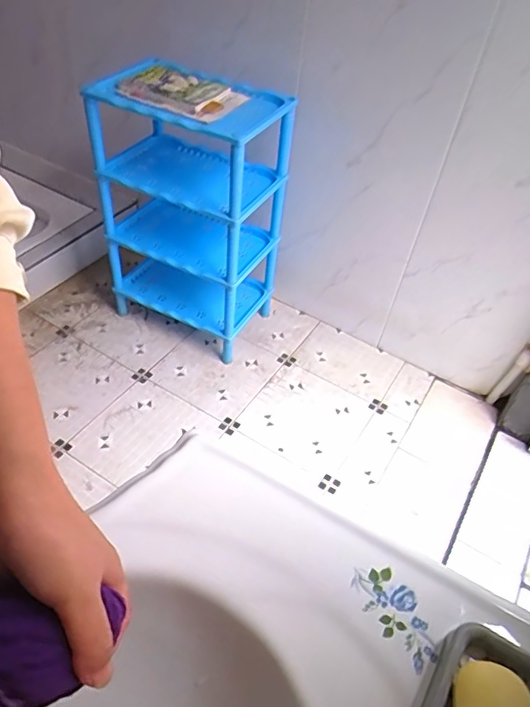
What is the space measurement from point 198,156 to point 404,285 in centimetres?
65.0

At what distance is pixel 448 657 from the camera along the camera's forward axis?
0.320 meters

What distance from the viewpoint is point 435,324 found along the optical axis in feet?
4.643

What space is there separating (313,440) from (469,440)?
41.5cm

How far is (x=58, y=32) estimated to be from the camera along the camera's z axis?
1.609 m

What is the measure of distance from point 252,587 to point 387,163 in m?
1.031

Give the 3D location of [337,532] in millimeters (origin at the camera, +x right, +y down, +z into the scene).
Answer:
(54, 132, 382)

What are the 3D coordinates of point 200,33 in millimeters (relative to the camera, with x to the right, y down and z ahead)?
(-171, -852, 1384)

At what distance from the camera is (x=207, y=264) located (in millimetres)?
1392

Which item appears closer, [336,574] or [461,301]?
[336,574]

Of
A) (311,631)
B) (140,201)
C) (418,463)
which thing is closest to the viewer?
(311,631)

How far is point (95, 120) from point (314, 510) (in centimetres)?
110.2

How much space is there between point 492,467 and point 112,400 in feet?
3.363

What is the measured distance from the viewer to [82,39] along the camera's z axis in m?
1.588

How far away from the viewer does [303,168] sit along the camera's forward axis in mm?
1426

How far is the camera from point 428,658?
1.084 feet

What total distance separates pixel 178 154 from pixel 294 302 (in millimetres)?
579

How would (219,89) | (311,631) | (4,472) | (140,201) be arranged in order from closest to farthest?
(4,472) < (311,631) < (219,89) < (140,201)

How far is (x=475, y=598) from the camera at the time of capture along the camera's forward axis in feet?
1.175

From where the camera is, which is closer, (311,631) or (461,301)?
(311,631)

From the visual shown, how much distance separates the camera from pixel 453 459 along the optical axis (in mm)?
1325

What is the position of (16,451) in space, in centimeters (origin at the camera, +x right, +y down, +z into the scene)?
(-12.6, 5.0, 26.4)

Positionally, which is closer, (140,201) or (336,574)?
(336,574)
